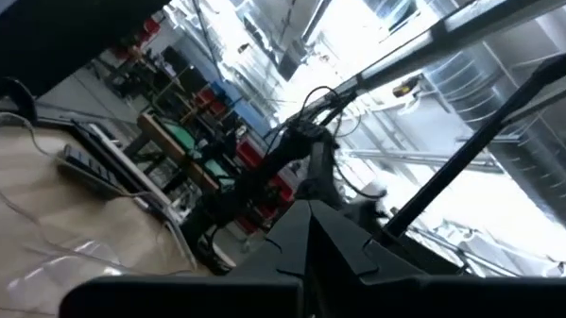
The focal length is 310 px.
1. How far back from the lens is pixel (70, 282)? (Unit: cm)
37cm.
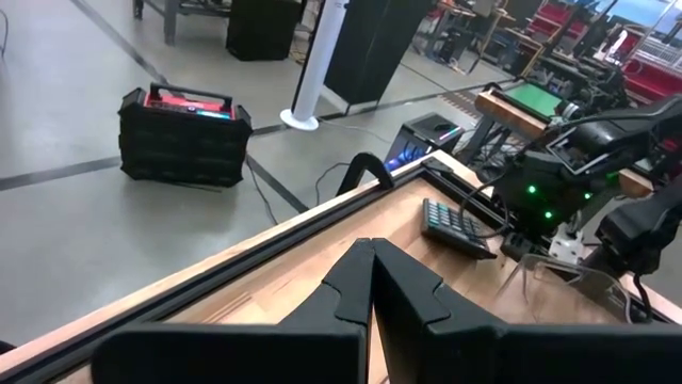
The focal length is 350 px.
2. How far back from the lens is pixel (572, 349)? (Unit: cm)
4cm.
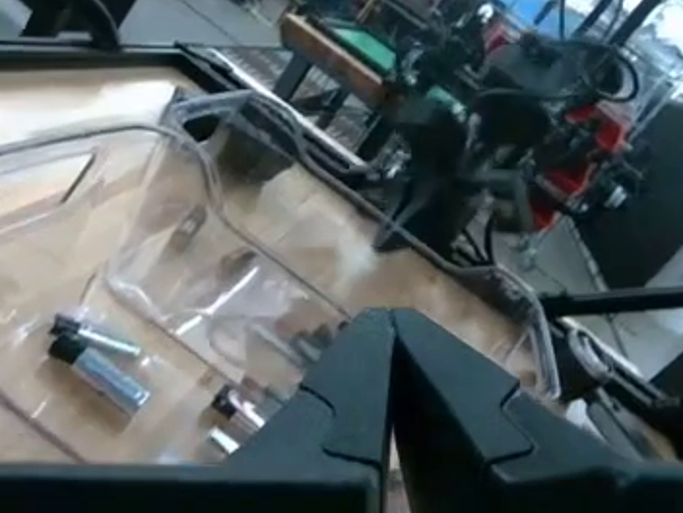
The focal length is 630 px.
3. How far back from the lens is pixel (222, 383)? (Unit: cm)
36cm.
